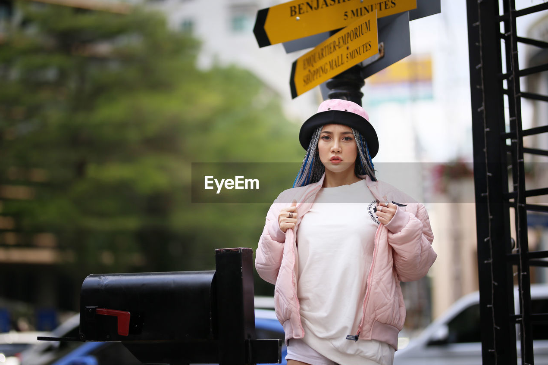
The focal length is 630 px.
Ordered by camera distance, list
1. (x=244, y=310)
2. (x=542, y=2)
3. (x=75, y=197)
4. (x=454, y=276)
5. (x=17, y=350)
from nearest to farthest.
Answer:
(x=244, y=310) → (x=542, y=2) → (x=17, y=350) → (x=75, y=197) → (x=454, y=276)

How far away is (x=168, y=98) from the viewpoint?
67.1 feet

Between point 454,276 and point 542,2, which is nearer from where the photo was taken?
point 542,2

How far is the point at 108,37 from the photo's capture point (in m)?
21.9

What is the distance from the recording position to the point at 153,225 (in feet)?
65.2

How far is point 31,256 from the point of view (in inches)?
1109

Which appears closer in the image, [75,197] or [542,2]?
[542,2]

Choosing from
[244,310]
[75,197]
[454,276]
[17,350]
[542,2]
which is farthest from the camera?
[454,276]

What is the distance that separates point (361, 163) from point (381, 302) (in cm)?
68

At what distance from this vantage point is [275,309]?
9.04 feet

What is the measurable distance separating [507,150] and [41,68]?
19.7 m

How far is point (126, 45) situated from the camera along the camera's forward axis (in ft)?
69.9

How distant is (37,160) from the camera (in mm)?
19237

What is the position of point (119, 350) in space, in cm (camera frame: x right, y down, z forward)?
(-148, 161, 599)

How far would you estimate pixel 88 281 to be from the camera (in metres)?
2.56

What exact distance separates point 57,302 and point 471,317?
24025 millimetres

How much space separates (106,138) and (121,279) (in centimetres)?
1765

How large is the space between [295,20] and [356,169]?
98 centimetres

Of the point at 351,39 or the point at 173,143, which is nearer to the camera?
the point at 351,39

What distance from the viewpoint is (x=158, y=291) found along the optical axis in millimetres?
2451

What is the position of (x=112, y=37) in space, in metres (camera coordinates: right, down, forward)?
(-5.69, -5.10, 22.02)

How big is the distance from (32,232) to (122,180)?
3557 millimetres

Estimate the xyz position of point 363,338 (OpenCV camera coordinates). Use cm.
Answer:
(37, 64, 256)
